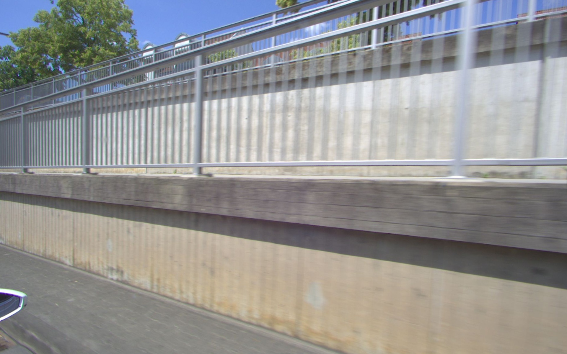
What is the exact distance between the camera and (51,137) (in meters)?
4.96

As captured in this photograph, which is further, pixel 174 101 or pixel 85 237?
pixel 85 237

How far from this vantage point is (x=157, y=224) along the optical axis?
3.39 m

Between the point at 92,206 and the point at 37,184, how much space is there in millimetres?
1673

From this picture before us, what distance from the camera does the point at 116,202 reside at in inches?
143

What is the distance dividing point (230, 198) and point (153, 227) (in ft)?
4.49

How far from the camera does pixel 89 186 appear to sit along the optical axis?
157 inches

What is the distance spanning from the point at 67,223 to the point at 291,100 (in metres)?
4.15

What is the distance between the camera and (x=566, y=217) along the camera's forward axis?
1480 millimetres

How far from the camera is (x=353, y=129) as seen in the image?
231 inches

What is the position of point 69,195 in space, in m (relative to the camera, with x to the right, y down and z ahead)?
(-3.19, 0.18, 4.31)

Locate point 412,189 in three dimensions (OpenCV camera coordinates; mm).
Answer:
(828, 44, 1864)

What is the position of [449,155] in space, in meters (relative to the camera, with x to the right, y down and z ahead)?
(2.83, -0.44, 4.96)

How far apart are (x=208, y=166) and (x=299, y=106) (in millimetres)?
1169

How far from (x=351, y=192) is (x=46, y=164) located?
566 cm

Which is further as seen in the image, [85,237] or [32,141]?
[32,141]

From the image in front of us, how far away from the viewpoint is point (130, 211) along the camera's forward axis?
12.1 feet

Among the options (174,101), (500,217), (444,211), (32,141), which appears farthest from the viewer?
(32,141)

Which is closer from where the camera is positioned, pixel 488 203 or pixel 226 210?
pixel 488 203

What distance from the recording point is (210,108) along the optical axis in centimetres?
295

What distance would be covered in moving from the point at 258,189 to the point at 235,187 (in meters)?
0.25

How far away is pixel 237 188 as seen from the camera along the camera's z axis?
102 inches

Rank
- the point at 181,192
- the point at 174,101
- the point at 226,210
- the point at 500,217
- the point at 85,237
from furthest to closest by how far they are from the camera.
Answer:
the point at 85,237, the point at 174,101, the point at 181,192, the point at 226,210, the point at 500,217
